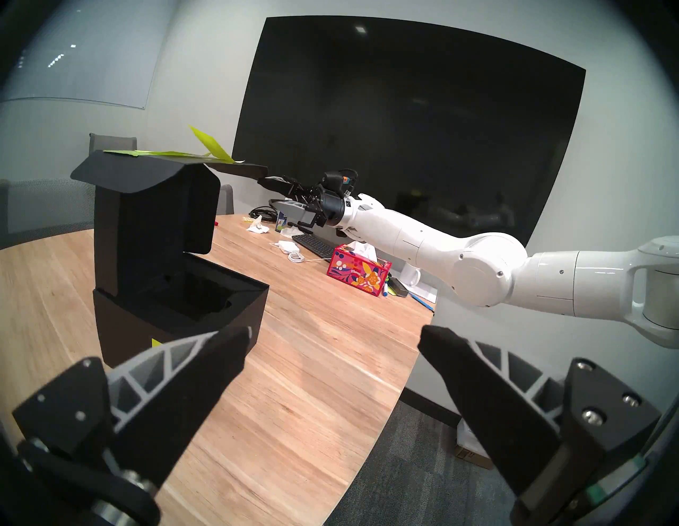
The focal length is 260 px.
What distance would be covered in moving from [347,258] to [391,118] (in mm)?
674

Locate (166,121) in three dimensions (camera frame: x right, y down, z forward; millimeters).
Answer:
(-1449, -1191, 1948)

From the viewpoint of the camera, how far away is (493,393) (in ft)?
0.227

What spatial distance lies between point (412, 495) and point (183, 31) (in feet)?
11.428

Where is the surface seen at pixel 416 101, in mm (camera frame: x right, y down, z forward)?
(346, -694, 1055)

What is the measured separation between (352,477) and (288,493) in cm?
10.6

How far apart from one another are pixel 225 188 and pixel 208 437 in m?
1.360

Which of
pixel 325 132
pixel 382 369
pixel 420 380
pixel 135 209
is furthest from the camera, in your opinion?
pixel 420 380

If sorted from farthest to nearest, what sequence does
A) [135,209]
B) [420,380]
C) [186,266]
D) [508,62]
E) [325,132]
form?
[420,380] → [325,132] → [508,62] → [186,266] → [135,209]

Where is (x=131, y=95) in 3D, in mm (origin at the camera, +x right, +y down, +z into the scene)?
(-1853, -1487, 1884)

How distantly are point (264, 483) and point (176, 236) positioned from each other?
1.475 ft

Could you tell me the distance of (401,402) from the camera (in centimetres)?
151.2

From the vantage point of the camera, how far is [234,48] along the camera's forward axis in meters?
1.529

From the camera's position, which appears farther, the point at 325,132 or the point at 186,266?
the point at 325,132

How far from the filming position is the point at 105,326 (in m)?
0.348

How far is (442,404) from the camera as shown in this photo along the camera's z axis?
1.404m

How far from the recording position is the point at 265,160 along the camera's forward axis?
1.452 metres

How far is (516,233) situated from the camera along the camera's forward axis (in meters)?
0.985

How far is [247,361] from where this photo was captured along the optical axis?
1.696 feet

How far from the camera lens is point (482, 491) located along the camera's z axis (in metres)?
1.033

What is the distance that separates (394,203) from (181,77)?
6.723ft

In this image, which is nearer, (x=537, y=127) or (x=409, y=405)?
(x=537, y=127)
